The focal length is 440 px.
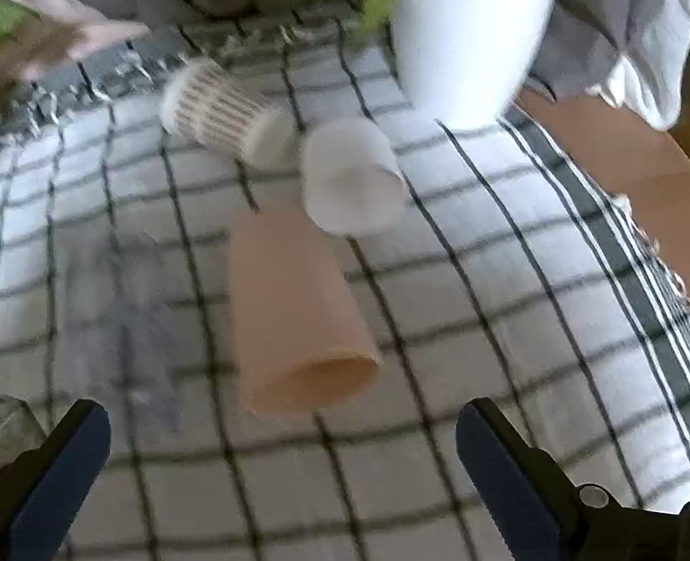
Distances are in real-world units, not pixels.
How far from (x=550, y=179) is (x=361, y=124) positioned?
0.567 ft

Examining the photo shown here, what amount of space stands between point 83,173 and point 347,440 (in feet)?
1.07

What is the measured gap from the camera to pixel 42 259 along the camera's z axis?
295 millimetres

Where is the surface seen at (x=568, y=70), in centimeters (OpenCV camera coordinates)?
(24.1, -21.3, 38.2)

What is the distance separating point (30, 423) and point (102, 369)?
0.07 meters

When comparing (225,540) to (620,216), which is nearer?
(225,540)

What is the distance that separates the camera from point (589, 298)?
0.29m

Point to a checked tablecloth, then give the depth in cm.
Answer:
[456, 245], 31.0 cm

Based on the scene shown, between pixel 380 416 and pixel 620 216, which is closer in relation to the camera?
pixel 380 416

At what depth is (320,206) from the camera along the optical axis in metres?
0.29

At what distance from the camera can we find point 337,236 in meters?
0.31

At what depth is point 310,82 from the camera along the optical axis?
0.41 metres

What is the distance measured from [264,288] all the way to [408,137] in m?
0.21

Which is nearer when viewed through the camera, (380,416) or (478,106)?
(380,416)

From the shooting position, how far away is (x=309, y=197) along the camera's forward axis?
278 millimetres

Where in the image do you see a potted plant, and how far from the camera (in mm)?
[470, 29], 279 mm

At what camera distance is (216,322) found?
0.28 m

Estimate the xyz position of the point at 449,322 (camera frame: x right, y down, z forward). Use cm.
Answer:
(6.8, 2.7, 28.1)

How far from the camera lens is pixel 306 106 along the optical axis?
38.8 centimetres
